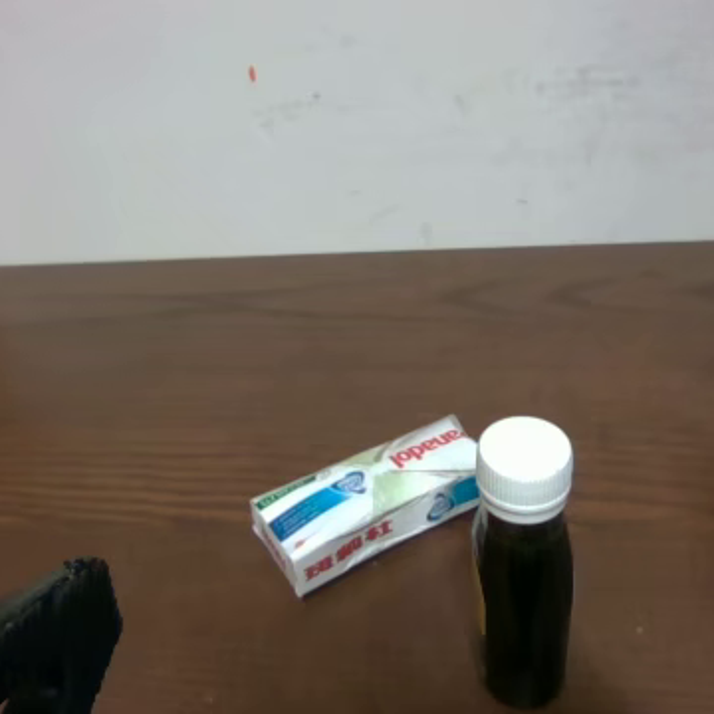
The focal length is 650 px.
Right now, the white cap near (526, 447) is 4.3 in from the gripper tips.
The lateral move that lines the hand up with the bottle near (522, 552) is 1.5 in right.
From the hand's current position, the white toothpaste box near (336, 516) is to the left.
